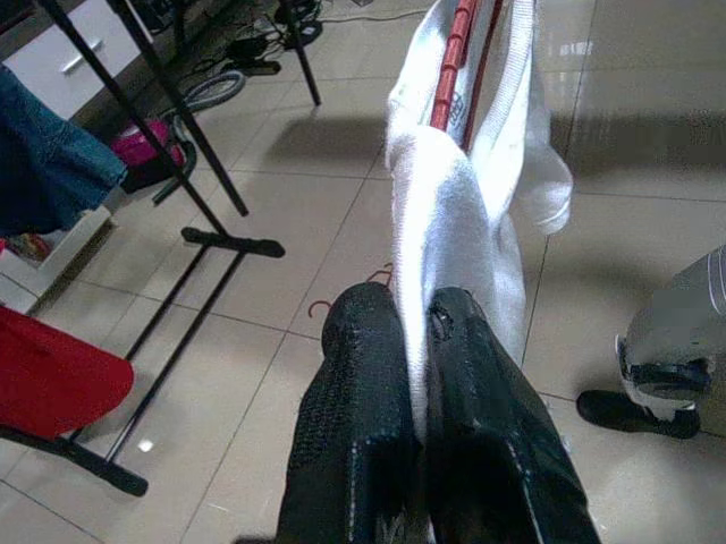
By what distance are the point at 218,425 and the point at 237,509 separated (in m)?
0.182

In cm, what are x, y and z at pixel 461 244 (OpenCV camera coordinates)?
(1.9, -0.6, 9.2)

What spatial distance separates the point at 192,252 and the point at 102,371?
0.510m

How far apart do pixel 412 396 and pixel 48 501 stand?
1233 mm

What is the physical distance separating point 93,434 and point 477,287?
1218 mm

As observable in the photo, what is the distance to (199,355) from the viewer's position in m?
1.121

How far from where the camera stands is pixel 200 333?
115.9cm

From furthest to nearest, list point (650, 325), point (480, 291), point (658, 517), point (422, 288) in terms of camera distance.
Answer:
1. point (658, 517)
2. point (650, 325)
3. point (480, 291)
4. point (422, 288)

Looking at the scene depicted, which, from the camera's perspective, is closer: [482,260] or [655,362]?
[482,260]

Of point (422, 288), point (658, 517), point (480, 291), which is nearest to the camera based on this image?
point (422, 288)

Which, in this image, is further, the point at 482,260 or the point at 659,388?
the point at 659,388

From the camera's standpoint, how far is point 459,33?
0.384 ft

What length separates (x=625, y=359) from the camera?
61.0 centimetres

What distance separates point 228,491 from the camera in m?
0.911

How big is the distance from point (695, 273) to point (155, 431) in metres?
1.038

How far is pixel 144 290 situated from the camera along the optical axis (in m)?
1.302

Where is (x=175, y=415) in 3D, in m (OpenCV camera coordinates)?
(-0.424, 0.321, 1.036)

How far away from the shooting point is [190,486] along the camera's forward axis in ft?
3.052

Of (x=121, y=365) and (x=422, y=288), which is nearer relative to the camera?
(x=422, y=288)

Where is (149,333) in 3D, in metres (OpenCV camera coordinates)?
(-0.558, 0.158, 1.197)

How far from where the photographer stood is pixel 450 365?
2.58 inches

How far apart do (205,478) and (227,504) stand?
0.075 m

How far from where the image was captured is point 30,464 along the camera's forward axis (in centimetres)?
105.4
